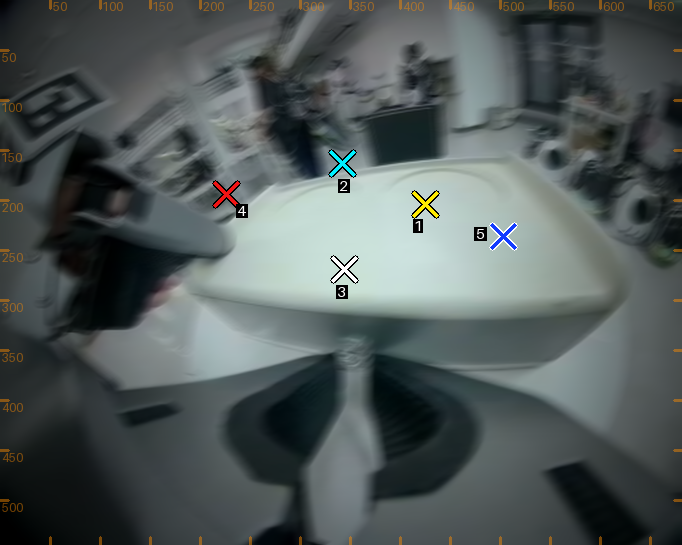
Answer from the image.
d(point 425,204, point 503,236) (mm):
59
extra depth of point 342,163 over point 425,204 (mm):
2509
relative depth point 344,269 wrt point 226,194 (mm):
-2102
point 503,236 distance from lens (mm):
68
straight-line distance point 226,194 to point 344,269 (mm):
2778
